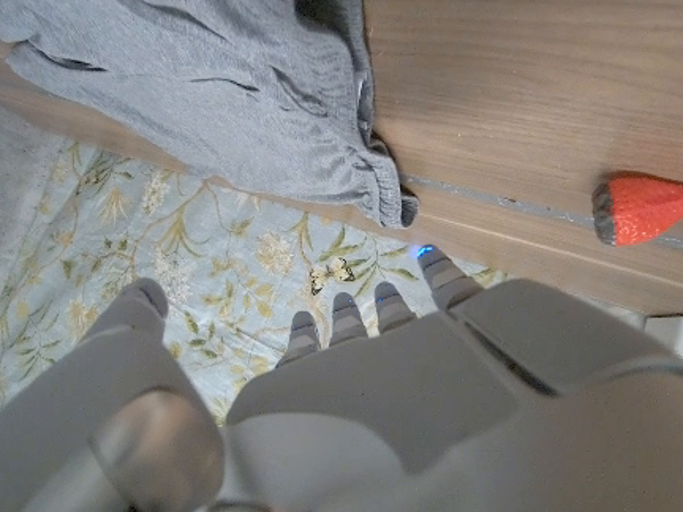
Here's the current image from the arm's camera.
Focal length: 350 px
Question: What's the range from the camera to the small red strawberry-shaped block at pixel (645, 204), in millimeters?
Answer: Approximately 238mm.

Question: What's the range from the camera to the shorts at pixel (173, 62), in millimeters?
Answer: Approximately 275mm.

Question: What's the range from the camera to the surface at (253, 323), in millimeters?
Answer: Approximately 654mm.

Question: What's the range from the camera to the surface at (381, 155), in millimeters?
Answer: Approximately 303mm.

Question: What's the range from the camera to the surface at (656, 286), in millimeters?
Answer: Approximately 423mm.

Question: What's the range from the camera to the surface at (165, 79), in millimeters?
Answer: Approximately 314mm.

